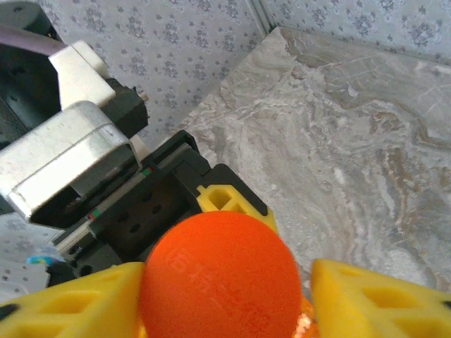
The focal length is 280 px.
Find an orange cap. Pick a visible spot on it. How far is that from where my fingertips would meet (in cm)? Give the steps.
Where the fingertips would meet: at (229, 273), depth ~ 9.3 cm
Orange cap: at (221, 276), depth ~ 8.6 cm
Ahead = object depth - fingertip depth = 8.6 - 9.3 = -0.7 cm
Right of the fingertips ~ -0.3 cm
Down from the fingertips ~ -0.2 cm
Straight-line distance = sqrt(ahead**2 + right**2 + down**2) = sqrt((-0.7)**2 + (-0.3)**2 + (-0.2)**2) = 0.8 cm
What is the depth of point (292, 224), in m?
0.450
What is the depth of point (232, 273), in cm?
8.6
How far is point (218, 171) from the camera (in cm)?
15.3
